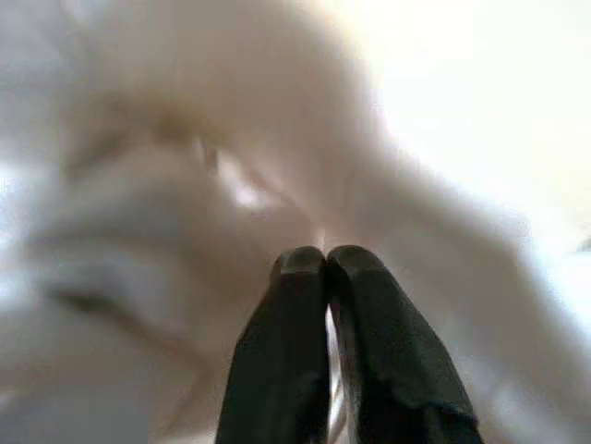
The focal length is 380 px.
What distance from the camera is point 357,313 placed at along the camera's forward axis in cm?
6.7

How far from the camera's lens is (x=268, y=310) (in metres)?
0.07

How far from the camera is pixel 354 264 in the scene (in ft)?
0.25

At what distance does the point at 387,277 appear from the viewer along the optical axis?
7.3cm

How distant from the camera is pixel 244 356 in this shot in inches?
2.39

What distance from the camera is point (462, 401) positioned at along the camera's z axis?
0.06m
